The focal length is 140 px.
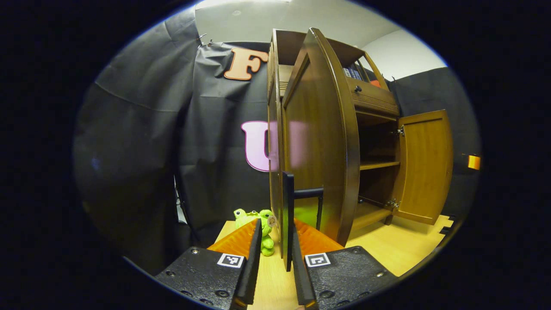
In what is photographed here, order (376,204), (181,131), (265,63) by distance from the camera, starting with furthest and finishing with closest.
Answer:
(265,63) → (376,204) → (181,131)

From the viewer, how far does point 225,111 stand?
2.012ft

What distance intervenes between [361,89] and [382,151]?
0.36 m

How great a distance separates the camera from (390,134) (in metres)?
0.45

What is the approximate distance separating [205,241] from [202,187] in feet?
1.12

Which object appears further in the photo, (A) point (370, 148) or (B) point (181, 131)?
(A) point (370, 148)

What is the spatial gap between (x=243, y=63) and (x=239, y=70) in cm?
7.0

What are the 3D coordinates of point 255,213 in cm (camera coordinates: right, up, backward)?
(-6.3, -21.8, -43.3)

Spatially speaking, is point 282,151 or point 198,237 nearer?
point 282,151

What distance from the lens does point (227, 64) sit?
0.60m

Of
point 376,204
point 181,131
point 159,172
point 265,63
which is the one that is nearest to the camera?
point 159,172

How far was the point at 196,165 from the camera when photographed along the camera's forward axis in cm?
50.4

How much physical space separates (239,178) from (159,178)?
404 mm

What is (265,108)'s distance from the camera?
27.88 inches

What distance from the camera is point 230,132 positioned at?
25.71 inches

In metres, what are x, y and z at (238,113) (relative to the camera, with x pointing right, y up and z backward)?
(-0.184, 0.261, -0.668)

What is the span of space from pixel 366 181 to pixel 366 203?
14.1 cm

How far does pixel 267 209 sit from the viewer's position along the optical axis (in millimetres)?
731

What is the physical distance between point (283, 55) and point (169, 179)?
2.974 ft

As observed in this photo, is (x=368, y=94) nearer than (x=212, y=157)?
Yes

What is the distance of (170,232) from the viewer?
0.37m

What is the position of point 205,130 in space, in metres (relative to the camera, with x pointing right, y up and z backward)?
(-0.302, 0.135, -0.544)

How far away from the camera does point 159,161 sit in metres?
0.33
